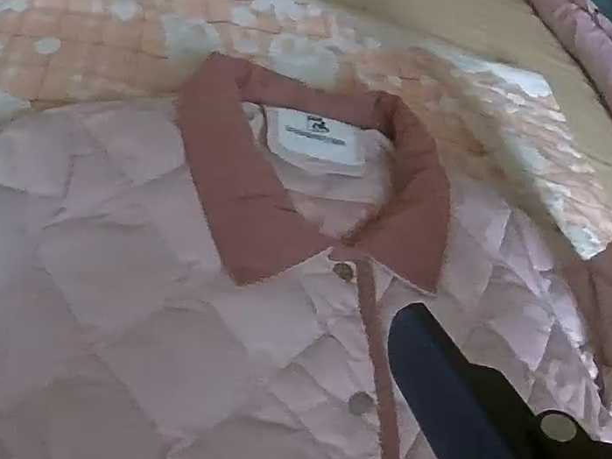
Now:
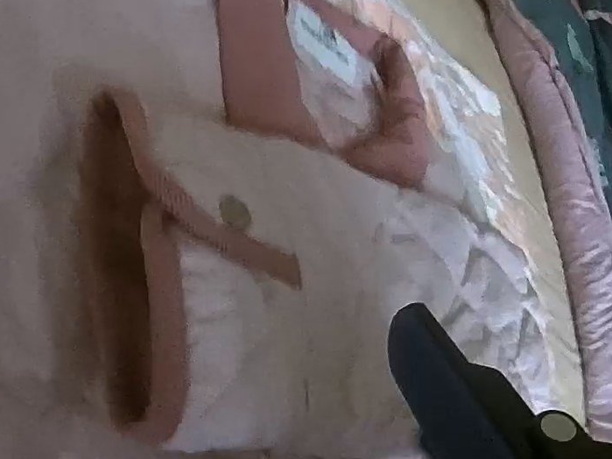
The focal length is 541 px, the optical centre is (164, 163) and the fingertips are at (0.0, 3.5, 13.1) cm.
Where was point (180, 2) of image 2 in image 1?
[155, 174]
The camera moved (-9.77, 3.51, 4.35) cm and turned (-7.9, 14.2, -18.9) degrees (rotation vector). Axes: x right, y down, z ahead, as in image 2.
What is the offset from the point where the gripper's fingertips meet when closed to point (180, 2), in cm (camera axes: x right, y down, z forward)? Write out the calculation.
In image 1: (155, 174)
Lens distortion: small
Corrected for the turn = (155, 174) rotated by (7.9, -14.2, 18.9) degrees = (29, 73)
Parallax in x = 29 - 180 = -151 px
Pixels from centre = 29 - 164 = -135 px
Depth = (focal length · move right - pixels from centre · move ahead) / parallax = (541 · (-9.77) - (-135) · 4.35) / (-151) = (-5285.57 - (-587.25)) / (-151) = -4698.32 / (-151) = 31.1 cm
Right of the camera ≈ 1.0 cm
Down from the camera ≈ -9.6 cm
Offset = (right, down, depth) - fingertips = (1.0, -9.6, 31.1) - (0.0, 3.5, 13.1) = (1.0, -13.1, 18.0) cm
Would the fingertips close on that exact spot? no
